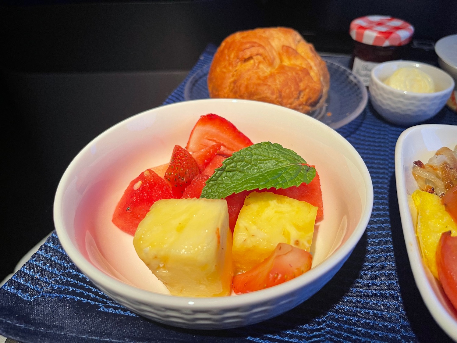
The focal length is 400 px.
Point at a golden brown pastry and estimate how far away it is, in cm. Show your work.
Pixel: (270, 69)
Opposite edges: (212, 60), (329, 78)
Size in pixels = sqrt((329 - 212)^2 + (78 - 60)^2) = 118 px
Actual size ≈ 7.4 cm
Distance = focal length * actual size / size in pixels = 400 * 7.4 / 118 = 25.1 cm
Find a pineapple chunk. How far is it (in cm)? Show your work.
Pixel: (188, 245)
Opposite edges: (155, 201), (224, 295)
Size in pixels = sqrt((224 - 155)^2 + (295 - 201)^2) = 117 px
Actual size ≈ 4.2 cm
Distance = focal length * actual size / size in pixels = 400 * 4.2 / 117 = 14.4 cm
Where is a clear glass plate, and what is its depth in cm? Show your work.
Pixel: (335, 104)
Opposite edges: (184, 86), (366, 99)
Size in pixels = sqrt((366 - 184)^2 + (99 - 86)^2) = 182 px
Actual size ≈ 12.4 cm
Distance = focal length * actual size / size in pixels = 400 * 12.4 / 182 = 27.3 cm
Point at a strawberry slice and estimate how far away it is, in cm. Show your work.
Pixel: (216, 135)
Opposite edges: (191, 132), (250, 140)
Size in pixels = sqrt((250 - 191)^2 + (140 - 132)^2) = 60 px
Actual size ≈ 3.0 cm
Distance = focal length * actual size / size in pixels = 400 * 3.0 / 60 = 20.0 cm
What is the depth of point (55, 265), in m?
0.18
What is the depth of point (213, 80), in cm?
26.0
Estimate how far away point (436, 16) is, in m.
0.31
